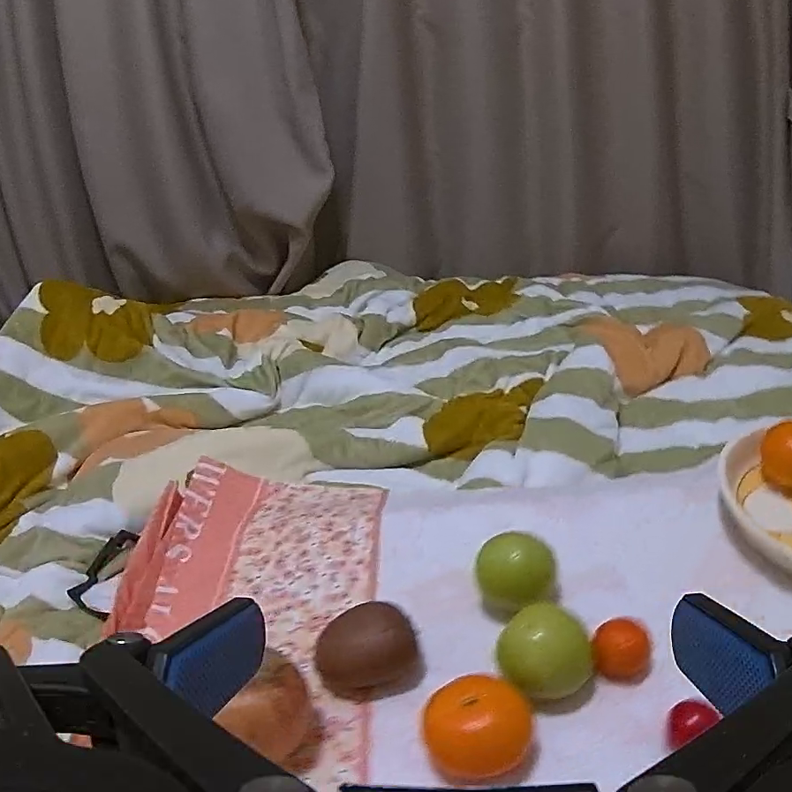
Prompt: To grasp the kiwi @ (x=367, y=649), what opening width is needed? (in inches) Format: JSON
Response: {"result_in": 2.4}

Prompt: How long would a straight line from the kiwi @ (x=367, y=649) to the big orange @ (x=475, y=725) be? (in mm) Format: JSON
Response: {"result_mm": 86}

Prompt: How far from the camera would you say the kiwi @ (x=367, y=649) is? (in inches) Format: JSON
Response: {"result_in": 14.4}

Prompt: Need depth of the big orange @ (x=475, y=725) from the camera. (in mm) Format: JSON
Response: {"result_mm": 309}

